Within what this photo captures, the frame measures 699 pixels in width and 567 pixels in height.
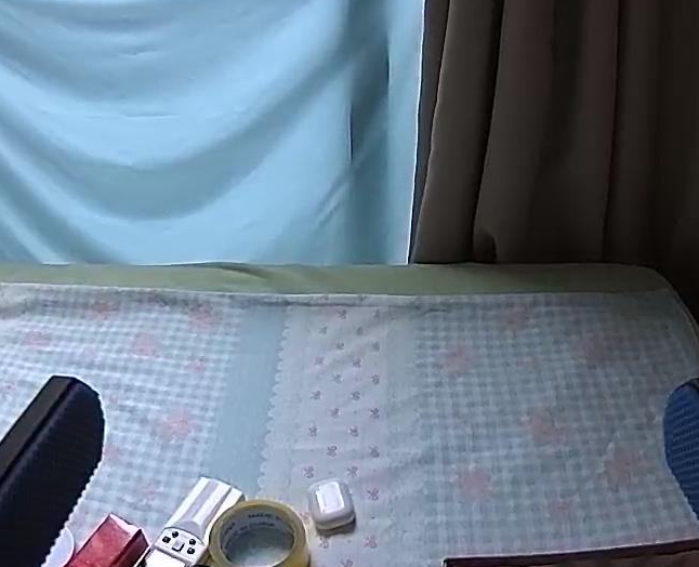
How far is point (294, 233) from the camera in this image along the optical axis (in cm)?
128.6

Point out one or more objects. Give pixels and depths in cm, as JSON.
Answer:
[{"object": "bed", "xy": [487, 353], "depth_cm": 86.7}]

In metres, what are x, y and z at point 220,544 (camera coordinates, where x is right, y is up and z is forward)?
(-0.128, -0.260, 0.614)

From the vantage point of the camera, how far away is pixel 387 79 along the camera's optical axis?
1114 millimetres

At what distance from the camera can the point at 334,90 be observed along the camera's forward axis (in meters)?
1.13

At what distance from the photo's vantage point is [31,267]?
1.07 meters

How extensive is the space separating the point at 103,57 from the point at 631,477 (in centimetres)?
107.5

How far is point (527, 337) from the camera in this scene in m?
0.88

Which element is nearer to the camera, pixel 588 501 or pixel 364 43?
pixel 588 501

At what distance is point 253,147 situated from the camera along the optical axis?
119.0cm

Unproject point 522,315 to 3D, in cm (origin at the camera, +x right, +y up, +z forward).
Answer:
(24.2, -4.8, 91.6)

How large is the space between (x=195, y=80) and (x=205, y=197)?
0.755ft

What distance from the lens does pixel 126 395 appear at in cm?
83.0

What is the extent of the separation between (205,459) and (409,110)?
70.4 cm

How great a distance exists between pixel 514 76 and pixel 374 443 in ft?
1.75

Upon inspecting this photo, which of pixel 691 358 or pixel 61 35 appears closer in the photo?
pixel 691 358

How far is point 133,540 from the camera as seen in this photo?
0.62 metres
